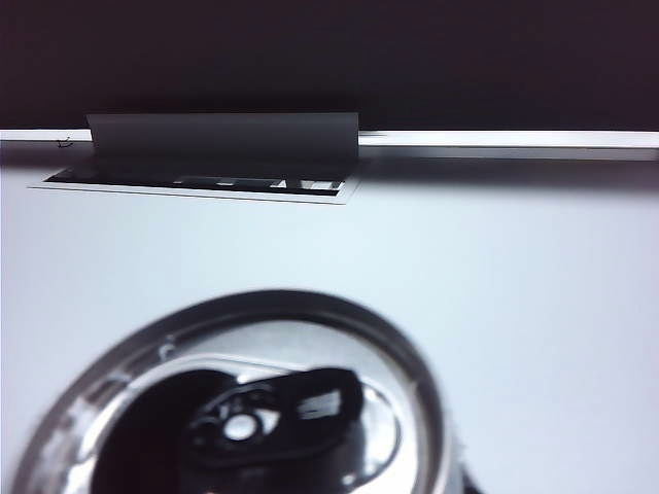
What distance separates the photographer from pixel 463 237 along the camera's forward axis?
0.37m

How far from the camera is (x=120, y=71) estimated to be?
585 mm

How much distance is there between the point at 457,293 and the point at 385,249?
74 mm

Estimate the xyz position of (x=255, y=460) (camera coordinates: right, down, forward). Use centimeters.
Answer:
(-3.7, 9.9, 21.6)

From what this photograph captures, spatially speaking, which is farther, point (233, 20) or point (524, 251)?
point (233, 20)

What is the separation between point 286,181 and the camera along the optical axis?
0.49 meters

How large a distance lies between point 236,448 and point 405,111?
0.40 meters

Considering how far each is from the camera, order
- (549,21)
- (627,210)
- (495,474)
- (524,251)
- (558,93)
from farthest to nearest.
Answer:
(558,93) → (549,21) → (627,210) → (524,251) → (495,474)

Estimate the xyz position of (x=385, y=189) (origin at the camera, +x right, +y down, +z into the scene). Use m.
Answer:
(0.049, -0.054, 0.455)

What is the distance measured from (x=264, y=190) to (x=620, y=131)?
36.0cm

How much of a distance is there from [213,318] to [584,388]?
0.22 metres

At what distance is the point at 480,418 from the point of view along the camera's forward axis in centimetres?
22.2

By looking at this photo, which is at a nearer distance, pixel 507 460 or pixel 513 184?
pixel 507 460

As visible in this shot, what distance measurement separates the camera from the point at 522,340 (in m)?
0.26

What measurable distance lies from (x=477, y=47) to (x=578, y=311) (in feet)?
0.95

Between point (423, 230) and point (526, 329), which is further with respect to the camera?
point (423, 230)

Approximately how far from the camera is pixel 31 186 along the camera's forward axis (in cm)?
55.5

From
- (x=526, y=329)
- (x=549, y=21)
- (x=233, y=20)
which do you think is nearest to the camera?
(x=526, y=329)

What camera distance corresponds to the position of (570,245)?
0.34m

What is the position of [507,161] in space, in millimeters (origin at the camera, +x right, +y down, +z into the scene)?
(179, -88, 489)

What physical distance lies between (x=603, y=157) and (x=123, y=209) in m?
0.49

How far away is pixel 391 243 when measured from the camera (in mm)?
367

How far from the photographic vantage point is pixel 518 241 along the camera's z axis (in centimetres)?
35.3
